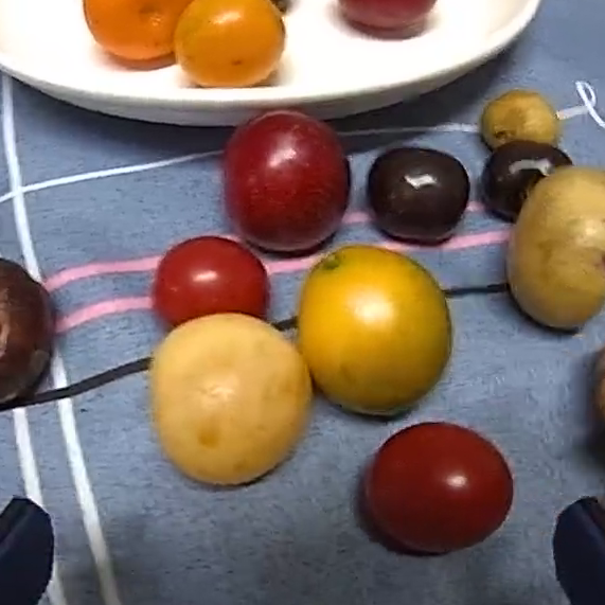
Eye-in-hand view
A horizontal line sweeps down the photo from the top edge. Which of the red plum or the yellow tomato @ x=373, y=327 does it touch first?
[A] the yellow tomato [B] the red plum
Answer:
B
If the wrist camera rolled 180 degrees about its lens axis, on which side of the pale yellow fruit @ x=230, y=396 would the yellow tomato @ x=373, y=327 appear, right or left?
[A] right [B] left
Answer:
B
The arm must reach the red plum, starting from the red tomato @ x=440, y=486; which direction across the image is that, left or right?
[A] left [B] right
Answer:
A
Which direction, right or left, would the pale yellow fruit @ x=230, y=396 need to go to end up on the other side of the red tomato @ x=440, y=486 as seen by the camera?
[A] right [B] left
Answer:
A
